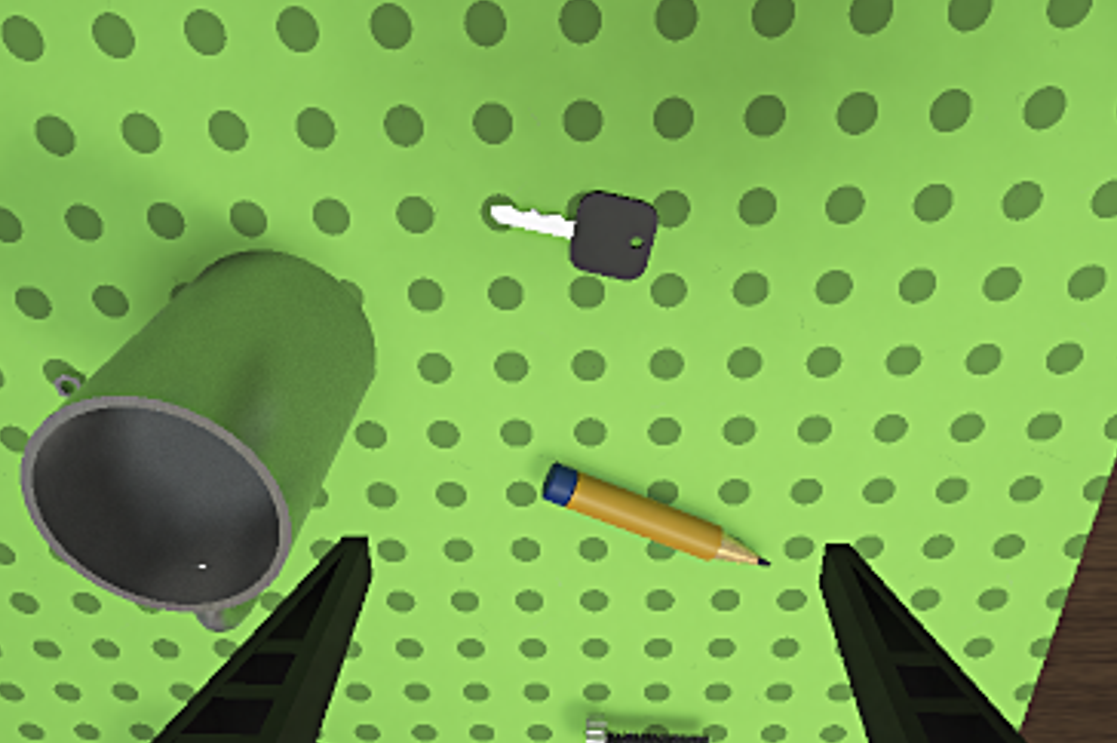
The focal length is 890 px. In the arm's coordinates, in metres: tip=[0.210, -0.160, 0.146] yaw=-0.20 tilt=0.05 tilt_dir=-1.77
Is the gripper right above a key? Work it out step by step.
Key: pixel (596, 231)
Where the gripper would land: (599, 209)
Offset right in the picture: about -0.001 m
Offset up in the picture: about -0.007 m
Picture right, in the arm's axes = (cos(yaw), sin(yaw)) = (cos(-0.20), sin(-0.20)) = (0.980, -0.199)
Picture up, in the arm's axes = (-sin(yaw), cos(yaw)) = (0.199, 0.980)
Move = offset right * picture right + offset up * picture up = -0.001 * (0.980, -0.199) + (-0.007) * (0.199, 0.980) = (-0.002, -0.007) m
Goal = tip + move = (0.210, -0.160) + (-0.002, -0.007) = (0.208, -0.167) m
Length of the move = sqrt((-0.002)^2 + (-0.007)^2) = 0.007 m
Lined up (within 0.02 m)? 0.007 < 0.02, so yes
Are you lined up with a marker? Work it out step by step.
Marker: pixel (642, 517)
Where the gripper would land: (599, 209)
Offset right in the picture: about 0.018 m
Offset up in the picture: about -0.114 m
Picture right, in the arm's axes = (cos(yaw), sin(yaw)) = (cos(-0.20), sin(-0.20)) = (0.980, -0.199)
Picture up, in the arm's axes = (-sin(yaw), cos(yaw)) = (0.199, 0.980)
Move = offset right * picture right + offset up * picture up = 0.018 * (0.980, -0.199) + (-0.114) * (0.199, 0.980) = (-0.005, -0.115) m
Goal = tip + move = (0.210, -0.160) + (-0.005, -0.115) = (0.205, -0.275) m
Length of the move = sqrt((-0.005)^2 + (-0.115)^2) = 0.115 m
Lined up (within 0.02 m)? 0.115 >= 0.02, so no
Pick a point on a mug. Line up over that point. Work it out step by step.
Mug: pixel (179, 483)
Where the gripper would land: (599, 209)
Offset right in the picture: about -0.135 m
Offset up in the picture: about -0.074 m
Picture right, in the arm's axes = (cos(yaw), sin(yaw)) = (cos(-0.20), sin(-0.20)) = (0.980, -0.199)
Picture up, in the arm's axes = (-sin(yaw), cos(yaw)) = (0.199, 0.980)
Move = offset right * picture right + offset up * picture up = -0.135 * (0.980, -0.199) + (-0.074) * (0.199, 0.980) = (-0.147, -0.046) m
Goal = tip + move = (0.210, -0.160) + (-0.147, -0.046) = (0.063, -0.206) m
Length of the move = sqrt((-0.147)^2 + (-0.046)^2) = 0.154 m
Lined up before the move (within 0.02 m)? 0.154 >= 0.02, so no
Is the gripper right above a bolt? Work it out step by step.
Bolt: pixel (639, 741)
Where the gripper would land: (599, 209)
Offset right in the picture: about 0.022 m
Offset up in the picture: about -0.241 m
Picture right, in the arm's axes = (cos(yaw), sin(yaw)) = (cos(-0.20), sin(-0.20)) = (0.980, -0.199)
Picture up, in the arm's axes = (-sin(yaw), cos(yaw)) = (0.199, 0.980)
Move = offset right * picture right + offset up * picture up = 0.022 * (0.980, -0.199) + (-0.241) * (0.199, 0.980) = (-0.026, -0.241) m
Goal = tip + move = (0.210, -0.160) + (-0.026, -0.241) = (0.184, -0.401) m
Length of the move = sqrt((-0.026)^2 + (-0.241)^2) = 0.242 m
Lined up (within 0.02 m)? 0.242 >= 0.02, so no
